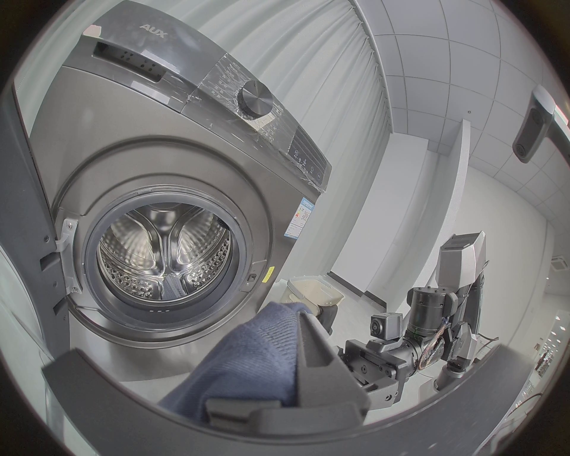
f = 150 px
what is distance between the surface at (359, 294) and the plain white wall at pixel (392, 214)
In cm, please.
Around 144.1 cm.
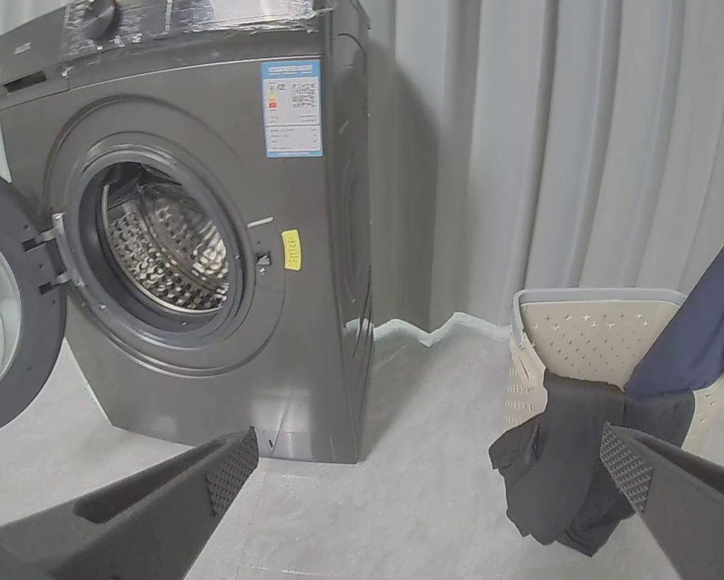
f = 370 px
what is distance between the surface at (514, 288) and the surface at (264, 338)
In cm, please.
Around 75.8 cm.
